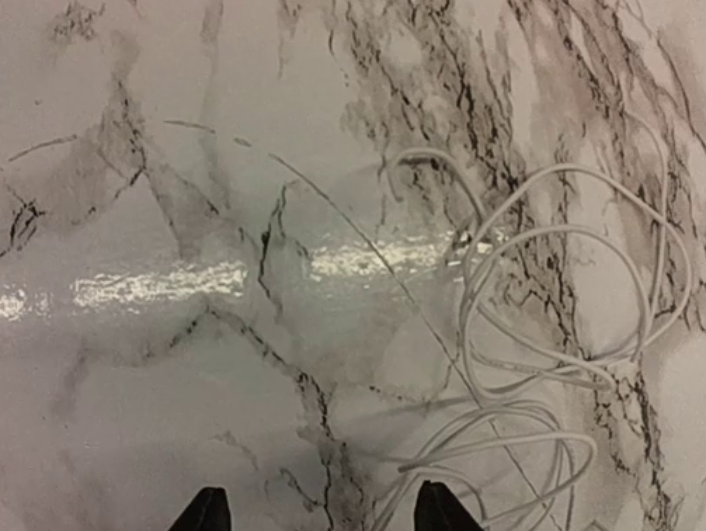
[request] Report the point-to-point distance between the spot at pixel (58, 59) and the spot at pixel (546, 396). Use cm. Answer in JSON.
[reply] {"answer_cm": 17.4}
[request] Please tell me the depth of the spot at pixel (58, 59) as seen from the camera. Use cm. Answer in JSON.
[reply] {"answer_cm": 11.2}
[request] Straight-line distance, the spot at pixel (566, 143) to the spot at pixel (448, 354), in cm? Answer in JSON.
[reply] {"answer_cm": 7.3}
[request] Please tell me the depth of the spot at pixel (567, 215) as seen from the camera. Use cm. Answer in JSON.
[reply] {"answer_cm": 13.5}
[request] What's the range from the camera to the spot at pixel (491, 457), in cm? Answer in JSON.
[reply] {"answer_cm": 13.1}
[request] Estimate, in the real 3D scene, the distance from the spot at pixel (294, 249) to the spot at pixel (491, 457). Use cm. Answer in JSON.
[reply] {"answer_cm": 8.3}
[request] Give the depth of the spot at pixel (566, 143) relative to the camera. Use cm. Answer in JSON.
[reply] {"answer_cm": 13.6}
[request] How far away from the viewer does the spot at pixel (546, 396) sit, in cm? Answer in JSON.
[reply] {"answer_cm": 13.4}
